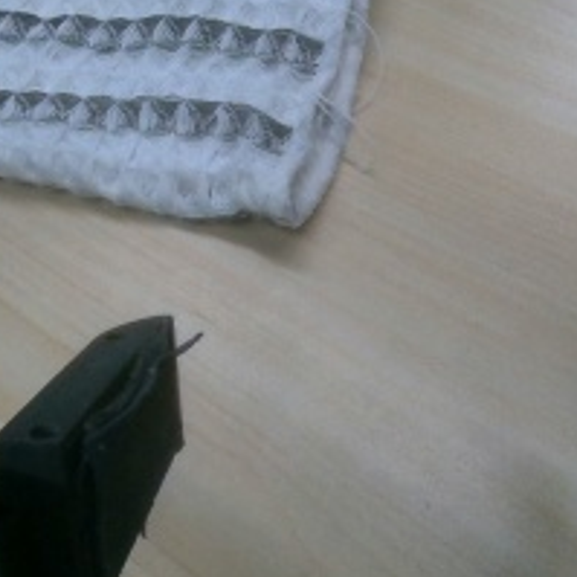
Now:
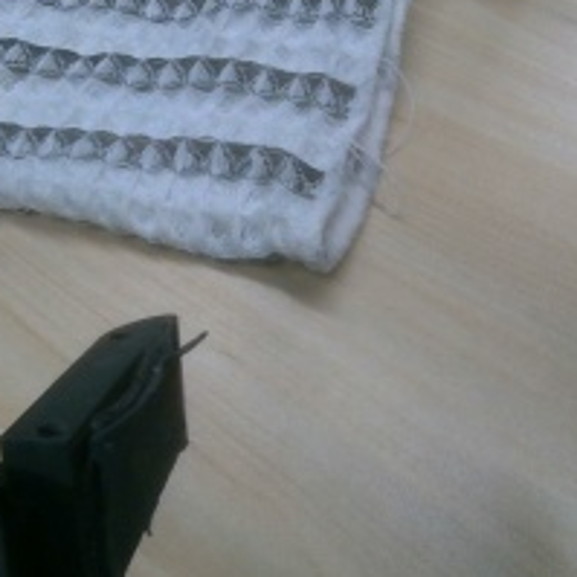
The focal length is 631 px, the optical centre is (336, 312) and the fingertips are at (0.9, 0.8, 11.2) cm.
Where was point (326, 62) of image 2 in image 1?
[293, 17]
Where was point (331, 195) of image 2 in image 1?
[300, 151]
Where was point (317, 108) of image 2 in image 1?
[284, 64]
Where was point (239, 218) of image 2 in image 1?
[205, 177]
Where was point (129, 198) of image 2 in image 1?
[92, 160]
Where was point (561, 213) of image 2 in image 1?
[534, 163]
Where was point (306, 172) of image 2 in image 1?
[274, 128]
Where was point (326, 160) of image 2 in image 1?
[294, 117]
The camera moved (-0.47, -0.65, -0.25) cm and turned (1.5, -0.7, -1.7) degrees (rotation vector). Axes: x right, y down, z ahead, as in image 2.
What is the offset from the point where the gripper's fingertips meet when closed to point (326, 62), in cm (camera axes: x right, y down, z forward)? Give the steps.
In image 1: (293, 17)
Lens distortion: small
Without the rotation = (293, 17) rotated by (-1.5, 0.7, 1.7) degrees = (310, 36)
Parallax in y = 36 − 62 = -26 px
Pixels from centre = 36 − 312 = -276 px
Depth = (focal length × move down − pixels from centre × move ahead) ÷ parallax = (631 × (-0.65) − (-276) × (-0.25)) ÷ (-26) = (-410.15 − 69) ÷ (-26) = -479.15 ÷ (-26) = 18.4 cm
Right of the camera = (x − centre x) × depth ÷ focal length = (326 − 336) × 18.4 ÷ 631 = -0.3 cm
Down from the camera = (y − centre y) × depth ÷ focal length = (62 − 312) × 18.4 ÷ 631 = -7.3 cm
Offset = (right, down, depth) − fingertips = (-0.3, -7.3, 18.4) − (0.9, 0.8, 11.2) = (-1.2, -8.1, 7.2) cm
Between the fingers? no
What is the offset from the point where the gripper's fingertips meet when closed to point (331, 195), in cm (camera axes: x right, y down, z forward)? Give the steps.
In image 1: (300, 151)
Lens distortion: small
Without the rotation = (300, 151) rotated by (-1.5, 0.7, 1.7) degrees = (312, 168)
Parallax in y = 168 − 195 = -27 px
Pixels from centre = 168 − 312 = -144 px
Depth = (focal length × move down − pixels from centre × move ahead) ÷ parallax = (631 × (-0.65) − (-144) × (-0.25)) ÷ (-27) = (-410.15 − 36) ÷ (-27) = -446.15 ÷ (-27) = 16.5 cm
Right of the camera = (x − centre x) × depth ÷ focal length = (331 − 336) × 16.5 ÷ 631 = -0.1 cm
Down from the camera = (y − centre y) × depth ÷ focal length = (195 − 312) × 16.5 ÷ 631 = -3.1 cm
Offset = (right, down, depth) − fingertips = (-0.1, -3.1, 16.5) − (0.9, 0.8, 11.2) = (-1.0, -3.9, 5.3) cm
Between the fingers? no
